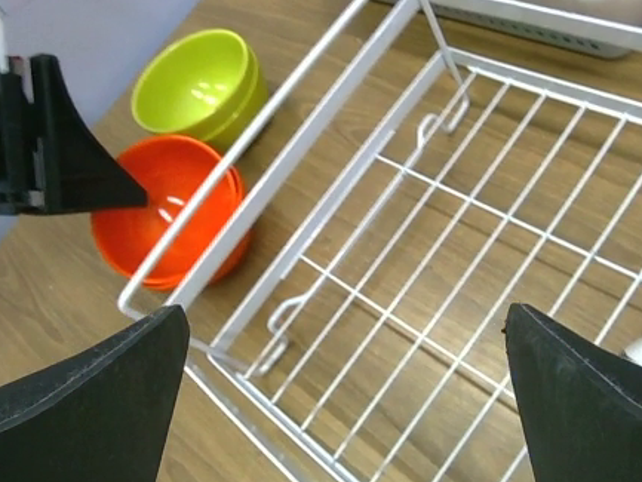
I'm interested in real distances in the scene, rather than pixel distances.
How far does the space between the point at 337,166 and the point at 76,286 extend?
0.899 ft

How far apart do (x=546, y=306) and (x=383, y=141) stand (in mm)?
151

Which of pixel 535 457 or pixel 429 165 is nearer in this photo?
pixel 535 457

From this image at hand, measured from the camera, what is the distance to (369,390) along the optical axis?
0.370m

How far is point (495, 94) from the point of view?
1.388 feet

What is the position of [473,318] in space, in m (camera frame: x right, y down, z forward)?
(0.096, 0.048, 0.358)

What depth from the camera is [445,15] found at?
47.0 cm

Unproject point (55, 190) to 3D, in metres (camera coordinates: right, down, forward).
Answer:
(-0.167, -0.032, 0.380)

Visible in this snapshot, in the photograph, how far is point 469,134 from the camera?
420 mm

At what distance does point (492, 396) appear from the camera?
33.0cm

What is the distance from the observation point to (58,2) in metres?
0.627

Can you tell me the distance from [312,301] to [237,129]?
162 mm

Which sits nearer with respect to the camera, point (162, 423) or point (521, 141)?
point (162, 423)

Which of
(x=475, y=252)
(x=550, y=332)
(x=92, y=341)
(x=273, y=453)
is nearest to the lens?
(x=550, y=332)

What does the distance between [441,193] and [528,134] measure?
0.240 ft

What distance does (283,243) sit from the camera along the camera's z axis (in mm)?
457

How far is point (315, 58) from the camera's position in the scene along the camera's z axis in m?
0.317

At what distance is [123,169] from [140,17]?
33.8cm

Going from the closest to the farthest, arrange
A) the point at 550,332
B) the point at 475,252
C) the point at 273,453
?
the point at 550,332 < the point at 273,453 < the point at 475,252

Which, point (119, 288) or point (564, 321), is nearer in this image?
point (564, 321)

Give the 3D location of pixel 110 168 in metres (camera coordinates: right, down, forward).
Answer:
(-0.146, -0.050, 0.416)

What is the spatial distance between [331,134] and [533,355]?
382 mm

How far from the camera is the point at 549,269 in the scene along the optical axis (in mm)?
348
